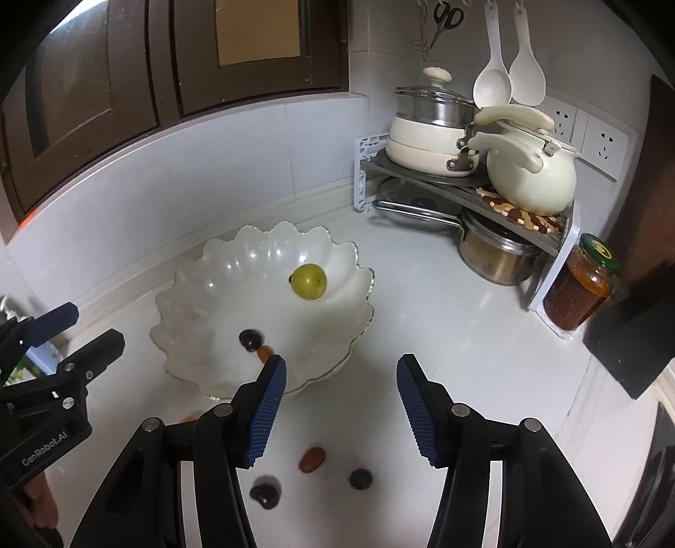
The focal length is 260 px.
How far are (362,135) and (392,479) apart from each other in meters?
0.590

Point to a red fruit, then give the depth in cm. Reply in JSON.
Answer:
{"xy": [312, 459], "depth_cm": 21.0}

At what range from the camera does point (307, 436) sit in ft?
0.781

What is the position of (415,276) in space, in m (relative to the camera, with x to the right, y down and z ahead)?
(0.117, -0.020, 0.403)

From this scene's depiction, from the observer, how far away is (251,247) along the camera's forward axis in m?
0.384

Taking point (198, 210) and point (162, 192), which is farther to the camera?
point (198, 210)

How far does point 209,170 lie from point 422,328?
1.355 ft

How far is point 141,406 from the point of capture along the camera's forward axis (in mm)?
241

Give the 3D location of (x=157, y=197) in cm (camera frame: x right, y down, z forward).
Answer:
(-30.2, -15.0, 32.7)

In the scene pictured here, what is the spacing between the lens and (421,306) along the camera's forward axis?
0.359m

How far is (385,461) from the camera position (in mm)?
217

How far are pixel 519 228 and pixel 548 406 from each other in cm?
24.3

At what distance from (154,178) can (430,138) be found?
440mm

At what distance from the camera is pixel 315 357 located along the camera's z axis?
0.284 meters

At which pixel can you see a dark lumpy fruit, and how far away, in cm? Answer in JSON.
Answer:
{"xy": [265, 495], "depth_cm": 17.4}

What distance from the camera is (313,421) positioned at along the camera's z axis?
0.251 metres

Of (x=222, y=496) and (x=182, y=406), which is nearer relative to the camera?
(x=222, y=496)

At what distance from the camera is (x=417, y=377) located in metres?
0.093

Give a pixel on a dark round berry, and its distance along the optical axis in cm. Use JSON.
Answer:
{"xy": [361, 479], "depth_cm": 19.5}

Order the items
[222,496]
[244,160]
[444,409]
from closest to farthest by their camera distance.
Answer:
[222,496] < [444,409] < [244,160]
